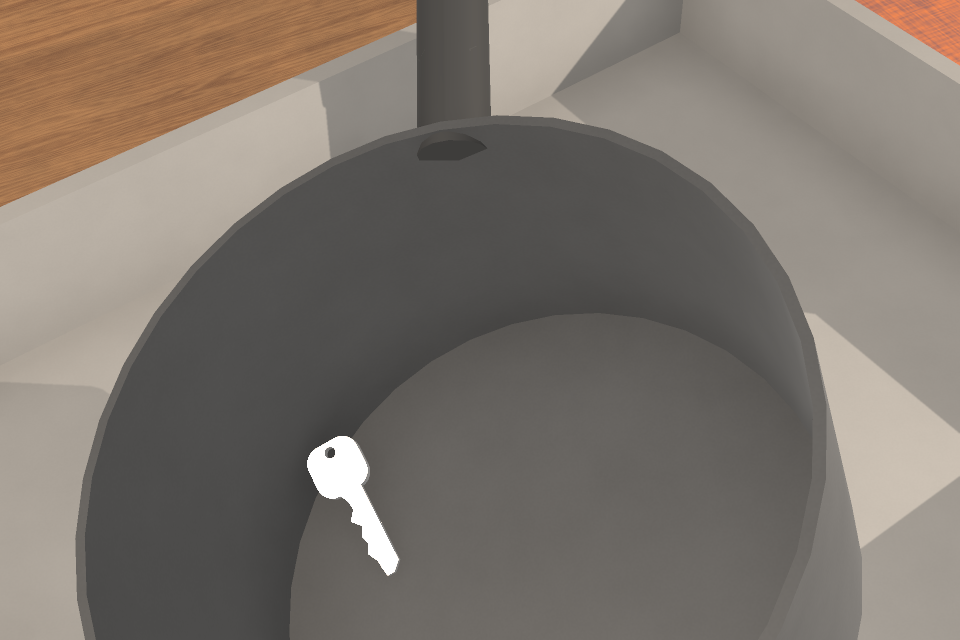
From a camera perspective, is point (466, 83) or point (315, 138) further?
point (315, 138)

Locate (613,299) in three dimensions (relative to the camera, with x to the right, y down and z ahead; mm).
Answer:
(46, -7, 430)

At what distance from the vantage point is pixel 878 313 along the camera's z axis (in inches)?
21.77

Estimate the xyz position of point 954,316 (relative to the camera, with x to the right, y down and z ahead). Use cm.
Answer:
(20.8, -0.2, 55.0)

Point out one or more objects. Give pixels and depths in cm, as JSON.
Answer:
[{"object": "key", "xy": [349, 486], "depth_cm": 43.1}]

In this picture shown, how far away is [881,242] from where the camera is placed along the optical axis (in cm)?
58.1

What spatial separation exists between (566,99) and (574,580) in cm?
32.5

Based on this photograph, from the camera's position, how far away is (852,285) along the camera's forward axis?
56.4 cm

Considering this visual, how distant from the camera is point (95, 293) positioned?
558 mm

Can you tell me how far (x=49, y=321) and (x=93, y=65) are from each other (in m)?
1.344

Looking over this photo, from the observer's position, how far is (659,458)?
41.0 centimetres

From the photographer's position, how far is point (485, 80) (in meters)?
0.370

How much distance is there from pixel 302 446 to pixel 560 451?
0.089 meters

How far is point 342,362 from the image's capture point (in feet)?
1.416

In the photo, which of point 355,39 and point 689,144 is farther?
point 355,39

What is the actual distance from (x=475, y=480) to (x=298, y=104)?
215mm

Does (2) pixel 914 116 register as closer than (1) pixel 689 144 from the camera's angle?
Yes

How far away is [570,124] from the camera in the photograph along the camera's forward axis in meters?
0.343
